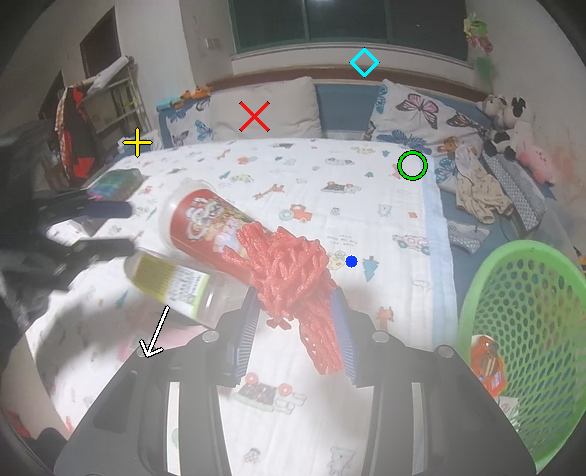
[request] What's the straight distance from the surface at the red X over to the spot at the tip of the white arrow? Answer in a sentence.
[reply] The distance of the surface at the red X from the spot at the tip of the white arrow is about 116.6 cm.
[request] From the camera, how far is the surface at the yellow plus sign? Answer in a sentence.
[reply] The camera sees the surface at the yellow plus sign at a depth of 129.3 cm.
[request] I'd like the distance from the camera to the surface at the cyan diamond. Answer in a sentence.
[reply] The estimated depth of the surface at the cyan diamond from the camera is 129.1 cm.
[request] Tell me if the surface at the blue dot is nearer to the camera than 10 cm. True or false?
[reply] False
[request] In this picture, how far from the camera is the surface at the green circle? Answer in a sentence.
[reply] From the viewpoint of this photo, the surface at the green circle is 36.5 cm away.
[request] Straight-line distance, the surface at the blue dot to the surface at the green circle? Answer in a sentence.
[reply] From the surface at the blue dot to the surface at the green circle it is 25.9 cm.
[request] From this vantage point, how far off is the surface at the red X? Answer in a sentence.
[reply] The depth of the surface at the red X is 101.8 cm.
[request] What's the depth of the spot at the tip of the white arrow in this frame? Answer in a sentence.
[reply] From the viewpoint of this photo, the spot at the tip of the white arrow is 6.0 cm away.
